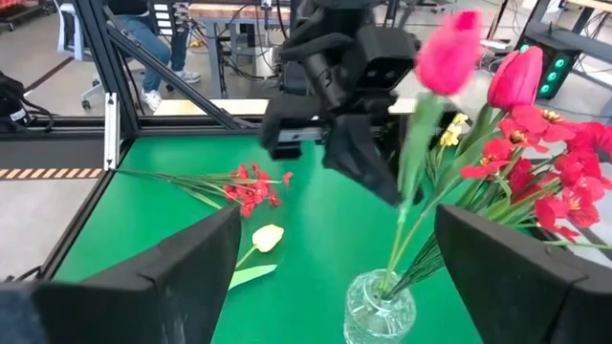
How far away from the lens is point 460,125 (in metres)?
0.717

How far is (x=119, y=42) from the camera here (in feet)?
1.829

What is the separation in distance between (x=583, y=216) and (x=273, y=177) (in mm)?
480

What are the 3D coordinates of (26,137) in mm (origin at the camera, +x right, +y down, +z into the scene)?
(-620, -74, 682)

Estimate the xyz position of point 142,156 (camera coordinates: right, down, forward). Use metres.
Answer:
(-0.338, -0.030, 0.644)

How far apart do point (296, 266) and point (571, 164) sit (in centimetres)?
34.5

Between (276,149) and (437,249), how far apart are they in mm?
161

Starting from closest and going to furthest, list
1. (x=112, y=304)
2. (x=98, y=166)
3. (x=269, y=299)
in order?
(x=112, y=304) → (x=269, y=299) → (x=98, y=166)

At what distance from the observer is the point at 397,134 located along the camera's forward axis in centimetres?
27.3

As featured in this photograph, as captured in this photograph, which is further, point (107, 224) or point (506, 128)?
point (107, 224)

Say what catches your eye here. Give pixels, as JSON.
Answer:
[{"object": "red tulip", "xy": [449, 50]}]

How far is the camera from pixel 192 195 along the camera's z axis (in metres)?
0.555

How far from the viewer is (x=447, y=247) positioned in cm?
9.8

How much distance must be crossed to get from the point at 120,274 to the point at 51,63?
13.737ft

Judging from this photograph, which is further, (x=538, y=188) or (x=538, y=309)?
(x=538, y=188)

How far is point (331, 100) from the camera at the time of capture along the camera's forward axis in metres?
0.264

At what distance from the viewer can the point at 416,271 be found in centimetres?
28.4

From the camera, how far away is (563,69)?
2991mm
